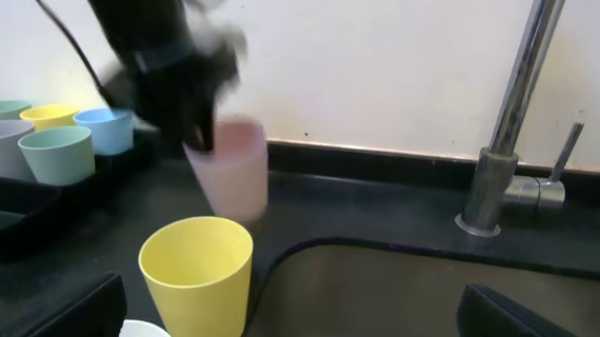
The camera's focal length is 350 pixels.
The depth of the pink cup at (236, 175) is 33cm.
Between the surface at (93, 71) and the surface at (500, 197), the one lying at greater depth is the surface at (93, 71).
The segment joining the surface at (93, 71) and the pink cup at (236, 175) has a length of 35cm.
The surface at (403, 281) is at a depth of 37cm.
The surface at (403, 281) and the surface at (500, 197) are 13cm apart.
